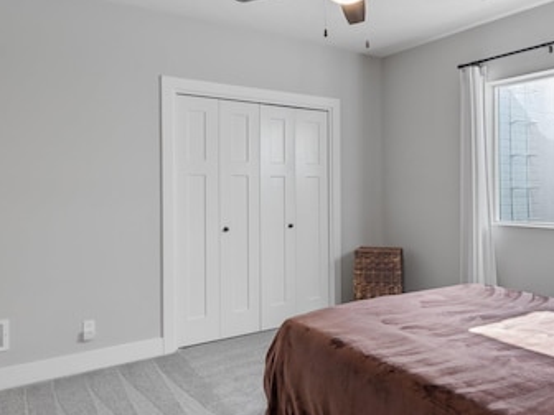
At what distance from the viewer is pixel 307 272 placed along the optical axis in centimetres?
465

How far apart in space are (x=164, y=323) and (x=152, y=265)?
1.48ft

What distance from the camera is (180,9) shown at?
372 centimetres

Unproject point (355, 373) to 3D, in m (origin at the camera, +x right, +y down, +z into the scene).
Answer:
(0.32, 0.65, 1.95)

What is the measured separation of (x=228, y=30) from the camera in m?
4.09

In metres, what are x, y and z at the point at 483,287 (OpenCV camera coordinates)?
(1.36, 0.52, 3.10)

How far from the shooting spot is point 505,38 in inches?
145

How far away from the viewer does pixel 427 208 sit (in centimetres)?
447

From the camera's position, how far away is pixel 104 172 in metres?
3.64

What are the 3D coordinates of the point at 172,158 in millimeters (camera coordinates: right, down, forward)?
(-798, -386, 3878)

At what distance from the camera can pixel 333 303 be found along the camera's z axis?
4757 mm

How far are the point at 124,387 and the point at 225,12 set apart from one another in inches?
109

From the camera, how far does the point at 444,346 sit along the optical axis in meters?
2.02

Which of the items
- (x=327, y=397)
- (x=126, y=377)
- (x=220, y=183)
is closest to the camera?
(x=327, y=397)

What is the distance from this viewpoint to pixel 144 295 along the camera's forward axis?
12.5 ft

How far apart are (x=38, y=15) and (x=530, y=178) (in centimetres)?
375

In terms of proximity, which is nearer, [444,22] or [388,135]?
[444,22]

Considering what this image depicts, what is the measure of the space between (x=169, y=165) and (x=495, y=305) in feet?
8.31

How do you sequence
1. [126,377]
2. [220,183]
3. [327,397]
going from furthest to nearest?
[220,183], [126,377], [327,397]

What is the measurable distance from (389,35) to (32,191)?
3.11m

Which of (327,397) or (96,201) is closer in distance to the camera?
(327,397)

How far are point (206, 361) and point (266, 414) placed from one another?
1.31 meters

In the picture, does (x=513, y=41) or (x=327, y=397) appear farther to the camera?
(x=513, y=41)
